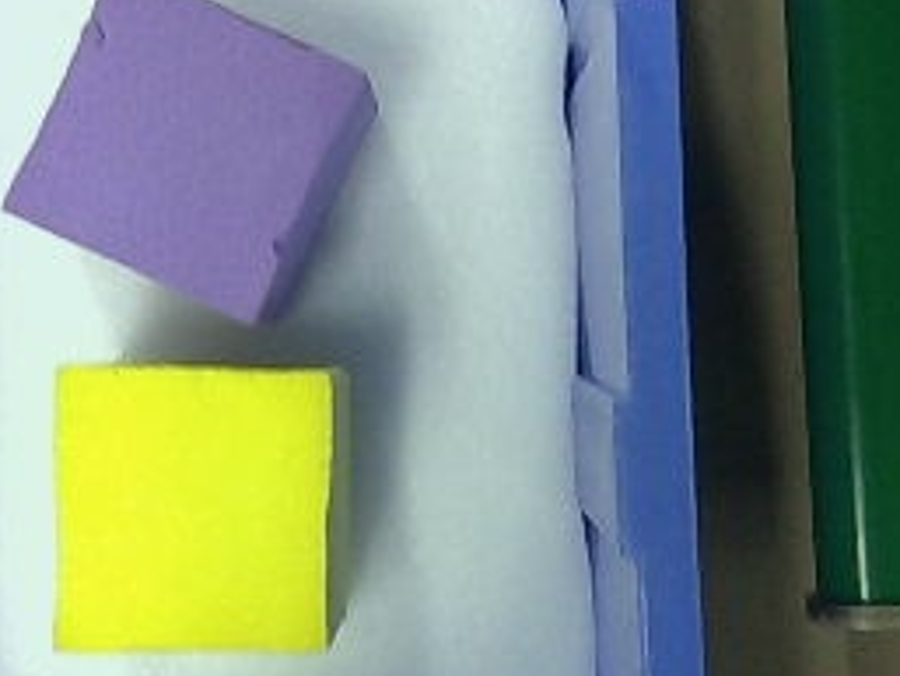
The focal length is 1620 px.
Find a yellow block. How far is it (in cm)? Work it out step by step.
Location: (197, 513)
Edges: (57, 509), (344, 509)
Size in pixels = 344 - 57 = 287 px
True size: about 6.1 cm
Distance from the camera = focal length * true size / size in pixels = 1620 * 6.1 / 287 = 34.4 cm
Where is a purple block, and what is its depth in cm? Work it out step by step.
Location: (187, 141)
Edges: (137, 272), (250, 23)
Size in pixels = sqrt((250 - 137)^2 + (272 - 23)^2) = 273 px
True size: about 6.0 cm
Distance from the camera = focal length * true size / size in pixels = 1620 * 6.0 / 273 = 35.6 cm
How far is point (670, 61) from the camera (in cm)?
30.5
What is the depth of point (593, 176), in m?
0.364
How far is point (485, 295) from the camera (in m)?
0.404
